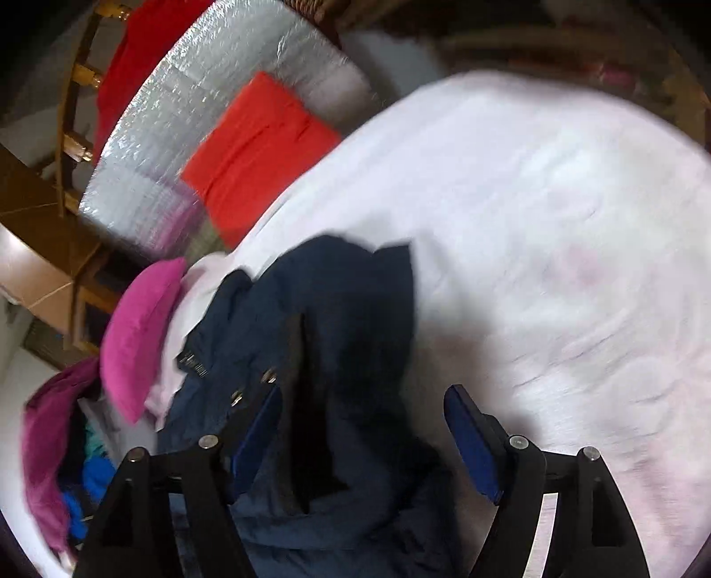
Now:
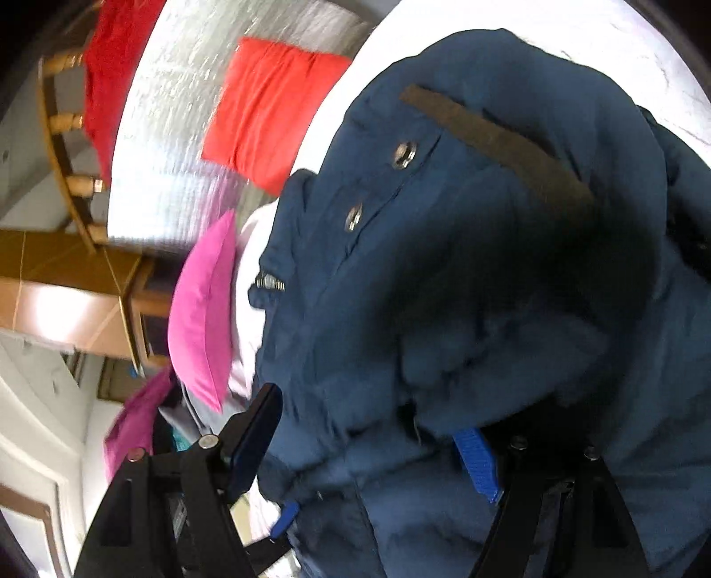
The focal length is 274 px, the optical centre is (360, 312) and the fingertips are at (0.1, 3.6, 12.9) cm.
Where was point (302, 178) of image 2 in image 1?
[235, 286]
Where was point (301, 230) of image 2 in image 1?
[223, 338]
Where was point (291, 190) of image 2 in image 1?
[223, 295]
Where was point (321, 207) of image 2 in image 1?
[238, 334]
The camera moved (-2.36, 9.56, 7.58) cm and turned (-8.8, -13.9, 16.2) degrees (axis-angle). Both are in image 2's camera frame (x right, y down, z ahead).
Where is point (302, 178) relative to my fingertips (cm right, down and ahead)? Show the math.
Match in image 1: (235, 286)
Lens distortion: too large to triangulate
Estimated depth ≈ 26.3 cm
Right of the camera ≈ -6.1 cm
Down from the camera ≈ -14.4 cm
From the fingertips = (right, down, depth) - fingertips = (-6.1, -14.4, 26.3) - (0.1, 3.6, 12.9) = (-6.2, -18.0, 13.4) cm
Between the fingers? no
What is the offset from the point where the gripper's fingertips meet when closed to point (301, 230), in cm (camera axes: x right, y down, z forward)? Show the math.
Match in image 1: (223, 338)
Lens distortion: too large to triangulate
Estimated depth ≈ 24.7 cm
Right of the camera ≈ -5.5 cm
Down from the camera ≈ -7.8 cm
From the fingertips = (right, down, depth) - fingertips = (-5.5, -7.8, 24.7) - (0.1, 3.6, 12.9) = (-5.6, -11.4, 11.8) cm
Between the fingers? no
